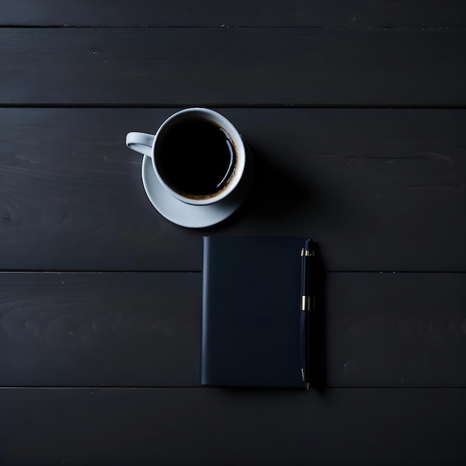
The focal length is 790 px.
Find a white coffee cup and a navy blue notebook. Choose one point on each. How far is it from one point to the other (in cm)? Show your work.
White coffee cup: at (197, 153), depth ≈ 72.1 cm
Navy blue notebook: at (251, 313), depth ≈ 75.8 cm
Offset in the image plane ≈ 15.8 cm
Depth offset = 75.8 - 72.1 = 3.7 cm
Straight-line distance = √(offset in the image plane² + depth offset²) = √(15.8² + 3.7²) = 16.2 cm
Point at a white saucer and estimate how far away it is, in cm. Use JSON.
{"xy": [190, 210], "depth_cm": 75.4}
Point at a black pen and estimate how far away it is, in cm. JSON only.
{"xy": [305, 307], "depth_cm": 74.8}
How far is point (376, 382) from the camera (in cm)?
76.5
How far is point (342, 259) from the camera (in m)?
0.768
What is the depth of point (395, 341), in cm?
76.6
